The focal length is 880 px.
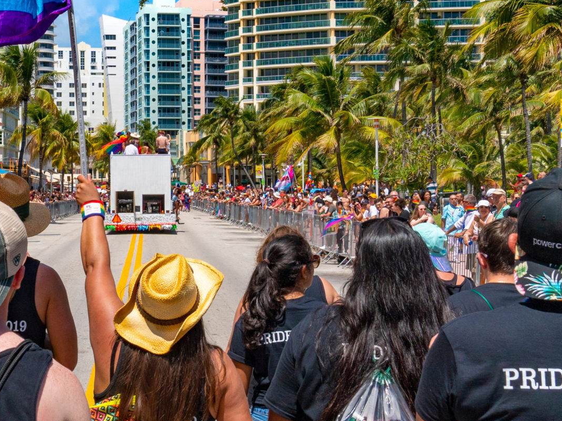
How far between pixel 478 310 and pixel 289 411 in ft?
2.71

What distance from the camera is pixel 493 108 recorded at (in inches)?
2394

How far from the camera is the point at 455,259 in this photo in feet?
53.4

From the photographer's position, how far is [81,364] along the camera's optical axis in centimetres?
968

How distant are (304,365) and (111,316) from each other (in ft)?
2.47

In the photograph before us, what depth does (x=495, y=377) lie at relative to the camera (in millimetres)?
2617

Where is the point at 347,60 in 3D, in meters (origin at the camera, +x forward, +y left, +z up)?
(48.26, -3.50, 8.12)

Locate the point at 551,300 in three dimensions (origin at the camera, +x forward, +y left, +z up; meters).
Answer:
(2.71, -0.76, -0.25)

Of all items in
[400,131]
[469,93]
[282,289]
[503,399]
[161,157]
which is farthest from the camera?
[469,93]

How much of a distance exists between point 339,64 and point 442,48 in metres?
10.8

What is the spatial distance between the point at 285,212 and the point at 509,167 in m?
37.3

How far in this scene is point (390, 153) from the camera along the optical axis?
45213 mm

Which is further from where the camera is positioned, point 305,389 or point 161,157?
point 161,157

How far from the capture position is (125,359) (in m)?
3.18

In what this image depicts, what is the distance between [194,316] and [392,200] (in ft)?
61.1

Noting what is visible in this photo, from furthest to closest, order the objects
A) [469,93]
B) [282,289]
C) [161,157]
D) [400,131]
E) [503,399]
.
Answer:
[469,93] > [400,131] > [161,157] > [282,289] > [503,399]

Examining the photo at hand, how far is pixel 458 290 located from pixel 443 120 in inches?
2304

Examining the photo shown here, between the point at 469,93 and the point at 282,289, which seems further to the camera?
the point at 469,93

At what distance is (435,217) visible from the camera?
2672 centimetres

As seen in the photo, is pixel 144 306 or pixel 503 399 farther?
pixel 144 306

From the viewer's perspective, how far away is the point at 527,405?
2.62 meters

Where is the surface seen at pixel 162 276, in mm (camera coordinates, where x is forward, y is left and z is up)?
(3153, 425, -237)

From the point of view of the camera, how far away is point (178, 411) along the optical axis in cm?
317
